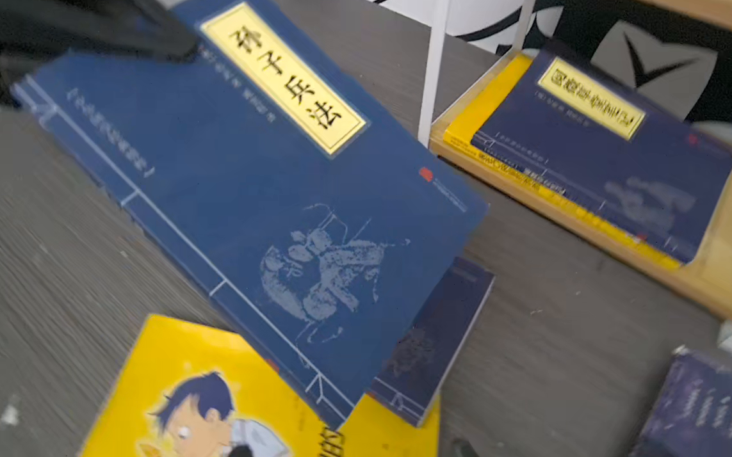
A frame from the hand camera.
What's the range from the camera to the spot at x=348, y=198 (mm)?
About 204mm.

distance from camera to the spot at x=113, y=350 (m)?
About 0.312m.

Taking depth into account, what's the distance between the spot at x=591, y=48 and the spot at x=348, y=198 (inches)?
About 19.1in.

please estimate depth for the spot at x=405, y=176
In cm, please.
About 22.1cm.

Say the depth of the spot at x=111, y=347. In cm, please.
About 31.4cm.

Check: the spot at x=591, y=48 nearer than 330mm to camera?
Nope.

